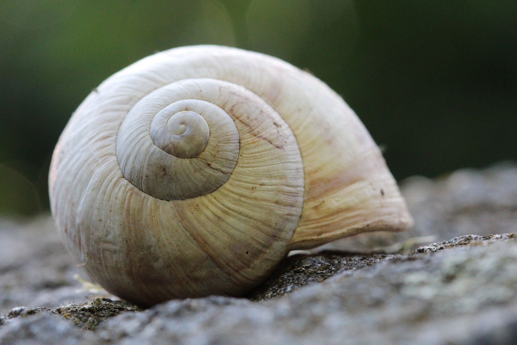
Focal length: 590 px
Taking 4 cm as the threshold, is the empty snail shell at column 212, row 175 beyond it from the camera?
yes
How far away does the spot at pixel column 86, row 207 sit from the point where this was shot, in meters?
Estimated at 0.066 m.
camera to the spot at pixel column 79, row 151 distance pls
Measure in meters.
The spot at pixel column 79, row 151 sits about 0.068 m away.
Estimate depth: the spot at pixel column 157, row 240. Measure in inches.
Roughly 2.5 in.
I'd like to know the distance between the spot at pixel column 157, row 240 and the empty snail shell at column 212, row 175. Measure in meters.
I get 0.009 m.
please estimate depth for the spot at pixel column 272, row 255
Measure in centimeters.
Around 6.6 cm.
